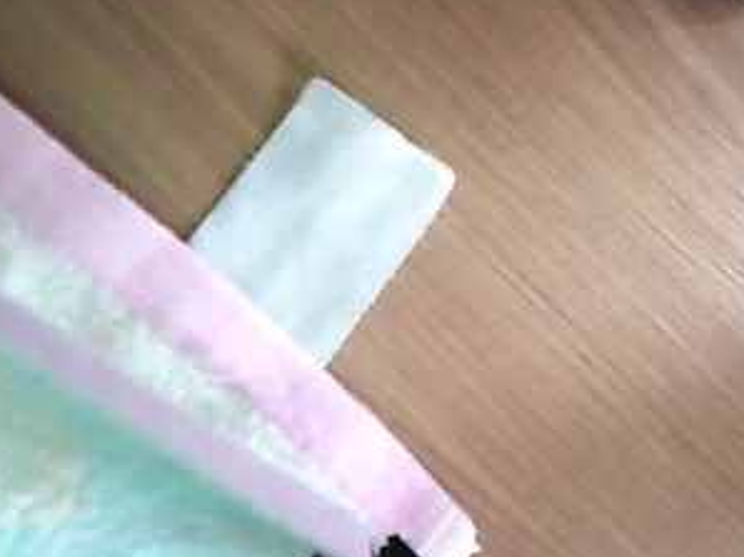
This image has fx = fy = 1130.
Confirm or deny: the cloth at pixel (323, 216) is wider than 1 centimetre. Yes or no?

Yes.

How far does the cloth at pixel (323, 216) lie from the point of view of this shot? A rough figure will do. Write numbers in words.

Eighteen centimetres.

